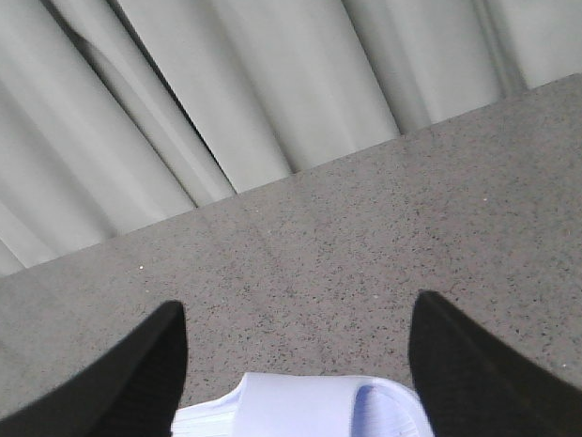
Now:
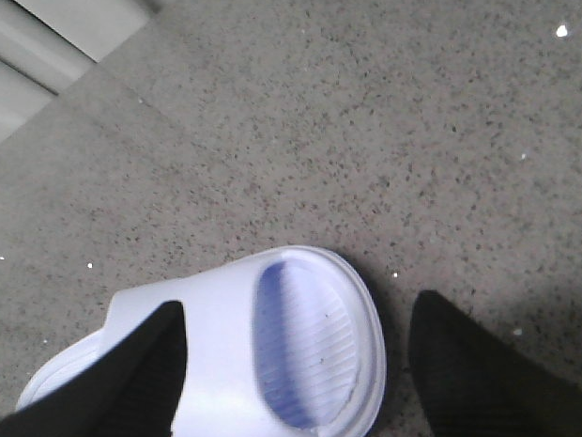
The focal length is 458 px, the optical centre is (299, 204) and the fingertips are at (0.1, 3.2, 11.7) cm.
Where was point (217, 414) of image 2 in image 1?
out of view
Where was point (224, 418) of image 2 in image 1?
out of view
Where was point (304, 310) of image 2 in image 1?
[382, 426]
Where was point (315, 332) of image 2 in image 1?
out of view
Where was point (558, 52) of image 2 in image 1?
out of view
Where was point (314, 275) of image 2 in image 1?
[395, 402]
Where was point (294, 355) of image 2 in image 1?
out of view
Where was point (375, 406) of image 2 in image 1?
out of view
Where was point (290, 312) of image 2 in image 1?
[371, 425]
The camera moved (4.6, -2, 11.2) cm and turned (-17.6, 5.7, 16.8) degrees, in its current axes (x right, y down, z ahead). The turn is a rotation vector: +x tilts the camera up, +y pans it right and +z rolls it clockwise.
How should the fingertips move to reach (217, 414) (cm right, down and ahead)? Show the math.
Match in image 1: out of view, so can't triangulate
Estimated depth ≈ 18.1 cm
Right of the camera = (x − centre x) × depth ÷ focal length = (217 − 299) × 18.1 ÷ 458 = -3.2 cm
Down from the camera = (y − centre y) × depth ÷ focal length = (414 − 204) × 18.1 ÷ 458 = 8.3 cm
Offset = (right, down, depth) − fingertips = (-3.2, 8.3, 18.1) − (0.1, 3.2, 11.7) = (-3.3, 5.1, 6.4) cm
Between the fingers? no
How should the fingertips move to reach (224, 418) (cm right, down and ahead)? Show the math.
Match in image 1: out of view, so can't triangulate
Estimated depth ≈ 18.0 cm
Right of the camera = (x − centre x) × depth ÷ focal length = (224 − 299) × 18.0 ÷ 458 = -2.9 cm
Down from the camera = (y − centre y) × depth ÷ focal length = (418 − 204) × 18.0 ÷ 458 = 8.4 cm
Offset = (right, down, depth) − fingertips = (-2.9, 8.4, 18.0) − (0.1, 3.2, 11.7) = (-3.0, 5.2, 6.3) cm
Between the fingers? no
